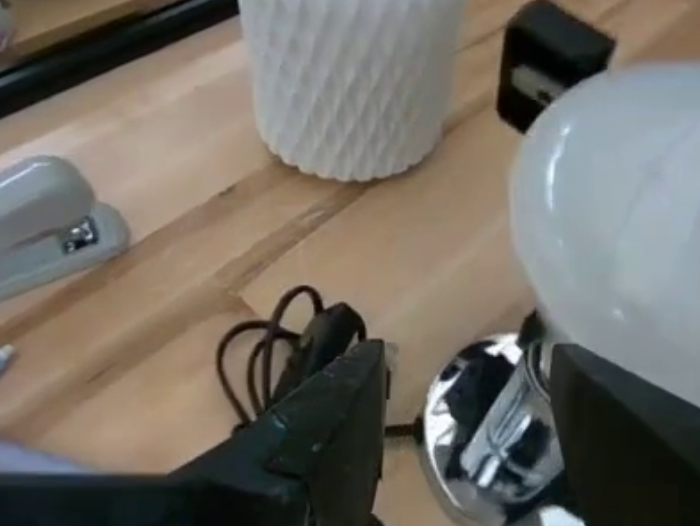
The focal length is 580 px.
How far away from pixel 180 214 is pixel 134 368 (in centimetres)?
9.5

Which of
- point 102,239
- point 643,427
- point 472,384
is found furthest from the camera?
point 102,239

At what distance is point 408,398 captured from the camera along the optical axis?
268mm

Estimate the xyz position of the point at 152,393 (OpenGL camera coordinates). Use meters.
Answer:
(-0.089, -0.059, -0.268)

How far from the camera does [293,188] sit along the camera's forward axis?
346 mm

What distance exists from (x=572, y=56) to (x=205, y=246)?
0.21 meters

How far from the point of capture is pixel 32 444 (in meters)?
0.25

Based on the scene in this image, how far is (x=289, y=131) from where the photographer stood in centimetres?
31.5

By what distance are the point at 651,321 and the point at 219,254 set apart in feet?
0.80

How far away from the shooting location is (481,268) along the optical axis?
31.3 cm

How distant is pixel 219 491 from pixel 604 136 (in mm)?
116

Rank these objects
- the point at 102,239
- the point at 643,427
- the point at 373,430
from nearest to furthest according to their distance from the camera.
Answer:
the point at 643,427 → the point at 373,430 → the point at 102,239

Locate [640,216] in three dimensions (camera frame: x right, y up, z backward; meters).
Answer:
(0.061, 0.010, -0.116)

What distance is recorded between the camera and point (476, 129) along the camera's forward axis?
382 mm

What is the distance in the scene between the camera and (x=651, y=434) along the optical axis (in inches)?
2.56

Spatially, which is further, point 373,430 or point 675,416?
point 373,430

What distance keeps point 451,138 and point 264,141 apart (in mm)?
120

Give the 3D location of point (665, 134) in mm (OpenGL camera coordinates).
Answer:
(70, 29, -122)

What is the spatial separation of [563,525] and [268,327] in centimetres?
16.0

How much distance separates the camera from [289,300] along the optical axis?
29.8 centimetres

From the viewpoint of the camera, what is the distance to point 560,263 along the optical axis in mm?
118

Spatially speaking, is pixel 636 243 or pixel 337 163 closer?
pixel 636 243

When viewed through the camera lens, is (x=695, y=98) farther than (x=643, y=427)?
Yes
